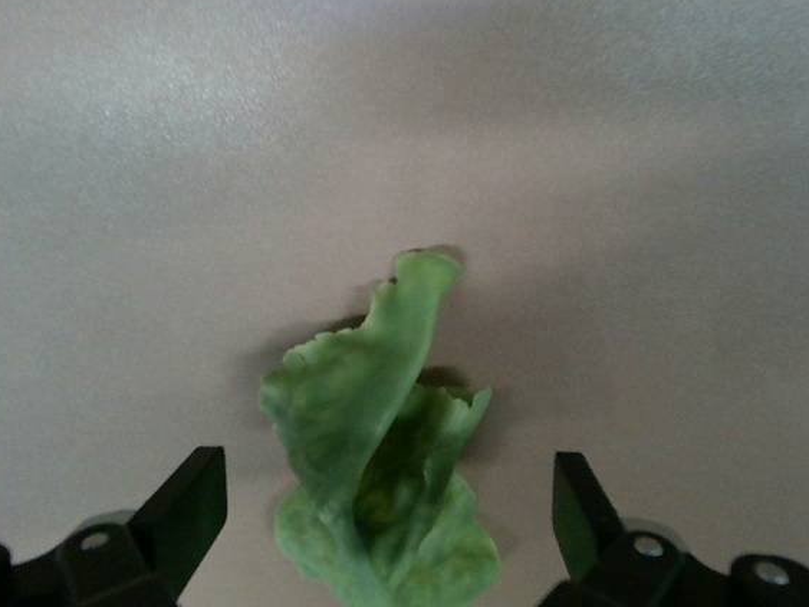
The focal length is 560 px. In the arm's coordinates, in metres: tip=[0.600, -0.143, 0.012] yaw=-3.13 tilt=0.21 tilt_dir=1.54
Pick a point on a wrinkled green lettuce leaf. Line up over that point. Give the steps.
Wrinkled green lettuce leaf: pixel (378, 521)
Going straight down, the gripper lands at: (390, 478)
Offset right in the picture ~ -0.002 m
Offset up in the picture ~ -0.002 m
Picture right, in the arm's axes = (cos(yaw), sin(yaw)) = (cos(-3.13), sin(-3.13)) = (-1.000, -0.012)
Picture up, in the arm's axes = (-sin(yaw), cos(yaw)) = (0.012, -1.000)
Move = offset right * picture right + offset up * picture up = -0.002 * (-1.000, -0.012) + (-0.002) * (0.012, -1.000) = (0.002, 0.002) m
Target = tip + move = (0.600, -0.143) + (0.002, 0.002) = (0.602, -0.141) m
Length of the move = sqrt(0.002**2 + 0.002**2) = 0.003 m
Lined up already (within 0.02 m)? 0.003 < 0.02, so yes
